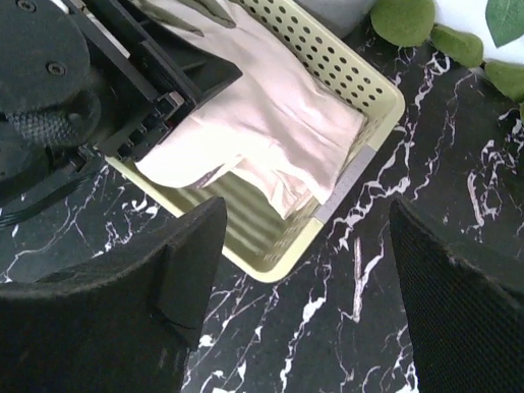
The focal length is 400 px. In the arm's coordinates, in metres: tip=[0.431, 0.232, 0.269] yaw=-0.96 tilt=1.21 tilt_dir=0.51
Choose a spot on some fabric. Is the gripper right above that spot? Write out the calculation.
Fabric: pixel (277, 130)
Spot straight below the gripper: (250, 252)
Error right in the image ≈ 0.013 m
Error up in the image ≈ 0.097 m
Image right, in the arm's axes = (cos(yaw), sin(yaw)) = (cos(-0.96), sin(-0.96)) = (0.574, -0.819)
Image up, in the arm's axes = (-sin(yaw), cos(yaw)) = (0.819, 0.574)
Move = error right · image right + error up · image up = 0.013 · (0.574, -0.819) + 0.097 · (0.819, 0.574) = (0.087, 0.045) m
Goal = tip + move = (0.431, 0.232) + (0.087, 0.045) = (0.518, 0.277) m
Distance to move = √(0.087² + 0.045²) = 0.098 m
Lined up (within 0.02 m)? 0.098 ≥ 0.02, so no
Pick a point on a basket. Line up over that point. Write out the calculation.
Basket: pixel (266, 244)
Spot straight below the gripper: (250, 252)
Error right in the image ≈ 0.016 m
Error up in the image ≈ 0.009 m
Image right, in the arm's axes = (cos(yaw), sin(yaw)) = (cos(-0.96), sin(-0.96)) = (0.574, -0.819)
Image up, in the arm's axes = (-sin(yaw), cos(yaw)) = (0.819, 0.574)
Move = error right · image right + error up · image up = 0.016 · (0.574, -0.819) + 0.009 · (0.819, 0.574) = (0.017, -0.008) m
Goal = tip + move = (0.431, 0.232) + (0.017, -0.008) = (0.448, 0.224) m
Distance to move = √(0.017² + (-0.008)²) = 0.019 m
Lined up already (within 0.02 m)? 0.019 < 0.02, so yes
